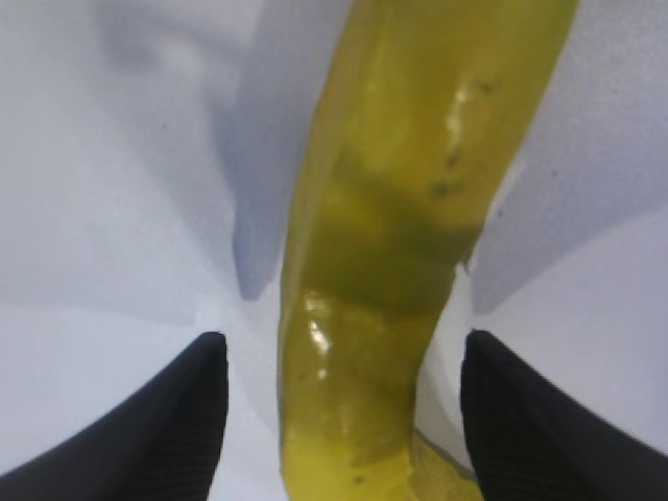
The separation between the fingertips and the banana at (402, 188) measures 6.1 centimetres.
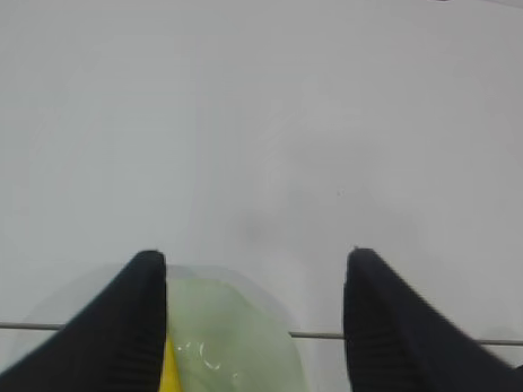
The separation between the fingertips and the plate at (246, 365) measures 39.7 centimetres.
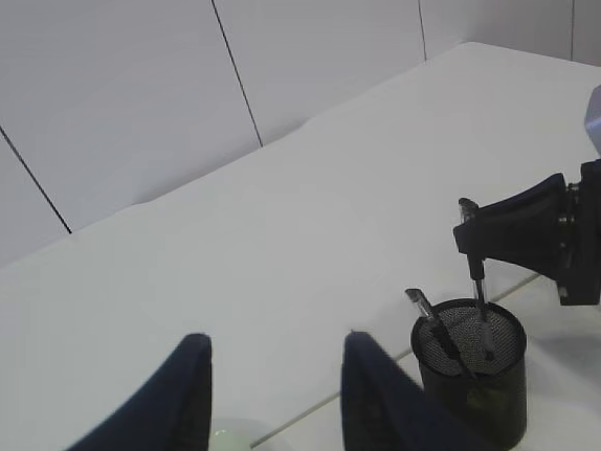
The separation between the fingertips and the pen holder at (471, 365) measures 35.9 centimetres.
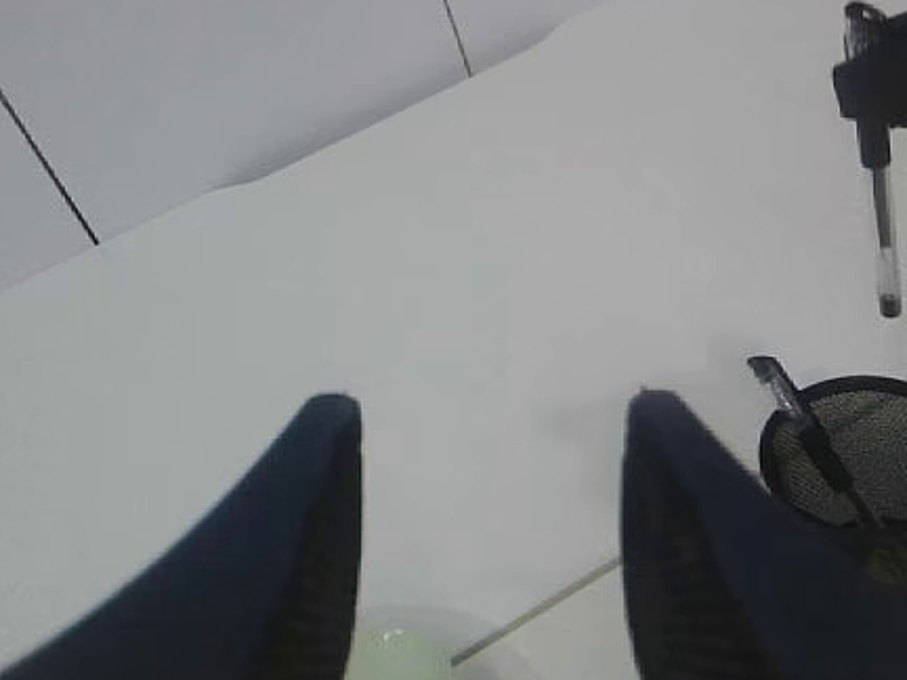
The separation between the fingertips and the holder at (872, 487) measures 38.4 centimetres.
